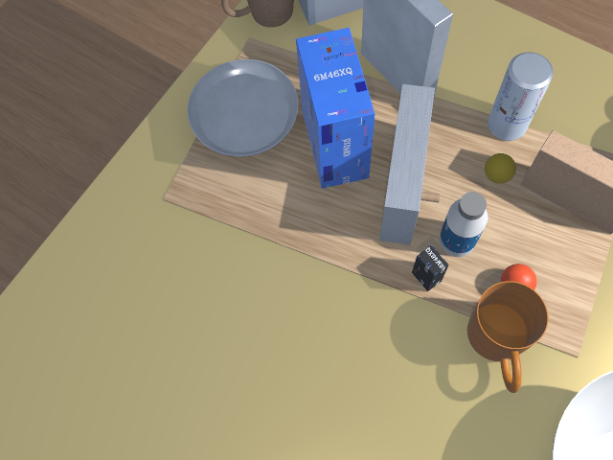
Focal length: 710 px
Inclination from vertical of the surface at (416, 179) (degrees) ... 90 deg
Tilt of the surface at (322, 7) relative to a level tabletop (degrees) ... 90 deg
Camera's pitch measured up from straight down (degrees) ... 22 deg
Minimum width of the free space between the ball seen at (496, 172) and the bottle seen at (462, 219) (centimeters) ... 7 centimetres
